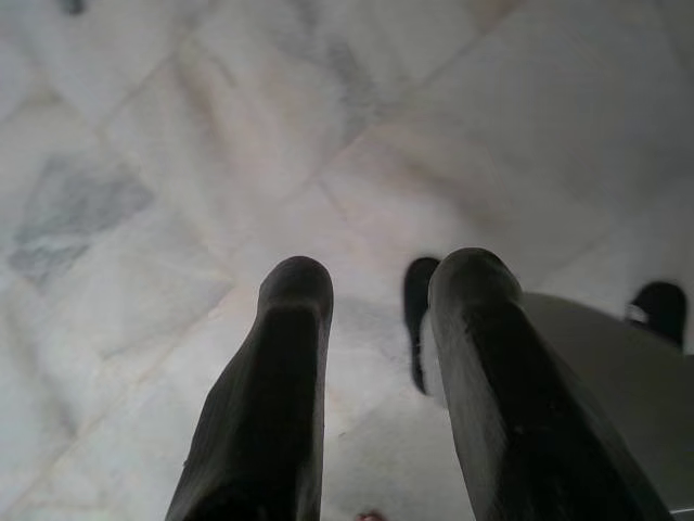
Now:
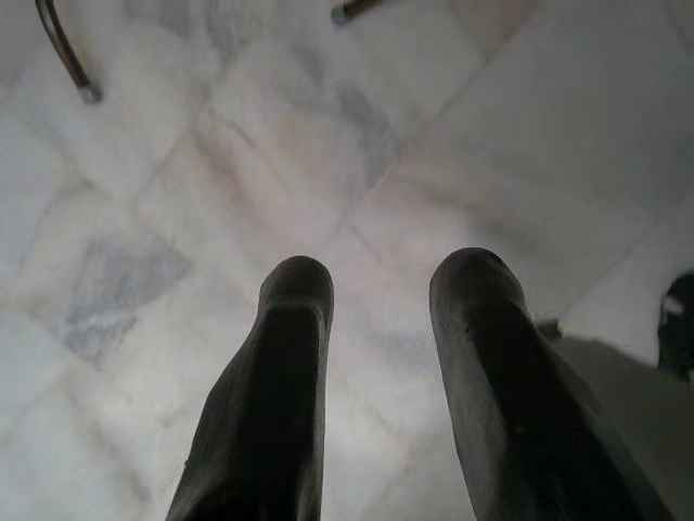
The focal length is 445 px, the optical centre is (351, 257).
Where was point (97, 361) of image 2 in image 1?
[41, 284]
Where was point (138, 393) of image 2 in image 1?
[80, 322]
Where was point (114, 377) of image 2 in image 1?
[57, 302]
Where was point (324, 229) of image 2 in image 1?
[294, 181]
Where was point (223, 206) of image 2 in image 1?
[195, 143]
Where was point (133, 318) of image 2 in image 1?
[85, 245]
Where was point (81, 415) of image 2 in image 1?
[17, 337]
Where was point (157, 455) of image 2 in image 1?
[91, 388]
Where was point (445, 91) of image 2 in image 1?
[434, 60]
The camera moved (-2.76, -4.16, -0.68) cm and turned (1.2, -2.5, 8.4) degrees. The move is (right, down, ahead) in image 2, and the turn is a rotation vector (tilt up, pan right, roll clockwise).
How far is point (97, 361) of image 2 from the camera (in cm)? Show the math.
Match in image 1: (41, 284)
Lens distortion: small
Corrected for the turn = (41, 284) rotated by (-1.2, 2.5, -8.4) degrees = (76, 335)
Shift in y = 335 − 361 = -26 px
Pixels from centre = 335 − 257 = 78 px
Depth = (focal length × move down − pixels from centre × move ahead) / shift = (445 × (-4.16) − 78 × (-0.68)) / (-26) = (-1851.2 − (-53.04)) / (-26) = -1798.16 / (-26) = 69.2 cm
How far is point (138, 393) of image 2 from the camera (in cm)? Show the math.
Match in image 1: (80, 322)
Lens distortion: small
Corrected for the turn = (80, 322) rotated by (-1.2, 2.5, -8.4) degrees = (118, 367)
Shift in y = 367 − 393 = -26 px
Pixels from centre = 367 − 257 = 110 px
Depth = (focal length × move down − pixels from centre × move ahead) / shift = (445 × (-4.16) − 110 × (-0.68)) / (-26) = (-1851.2 − (-74.8)) / (-26) = -1776.4 / (-26) = 68.3 cm
